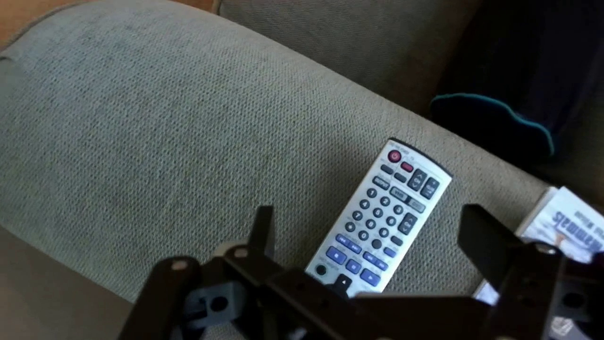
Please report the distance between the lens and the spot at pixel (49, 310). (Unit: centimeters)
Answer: ~93.6 cm
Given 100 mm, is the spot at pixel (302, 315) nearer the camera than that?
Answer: yes
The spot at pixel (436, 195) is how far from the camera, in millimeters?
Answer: ~225 mm
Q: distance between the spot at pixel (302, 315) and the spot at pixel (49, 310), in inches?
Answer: ~45.1 in
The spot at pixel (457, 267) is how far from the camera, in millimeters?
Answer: ~248 mm
